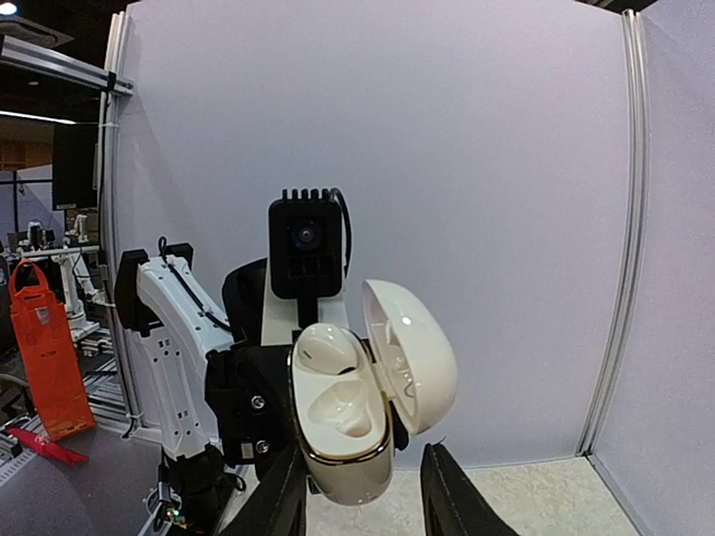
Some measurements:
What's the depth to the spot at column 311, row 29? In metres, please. That's 0.576 metres.
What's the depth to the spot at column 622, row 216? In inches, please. Close to 24.3 inches.
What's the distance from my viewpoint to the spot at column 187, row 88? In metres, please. It's roughly 0.602 metres from the lens.
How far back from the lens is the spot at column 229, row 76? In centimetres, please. I'd say 59.6 centimetres.
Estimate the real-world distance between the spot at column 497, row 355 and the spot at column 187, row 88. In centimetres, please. About 76.7 centimetres apart.
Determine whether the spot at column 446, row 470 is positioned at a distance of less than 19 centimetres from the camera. yes
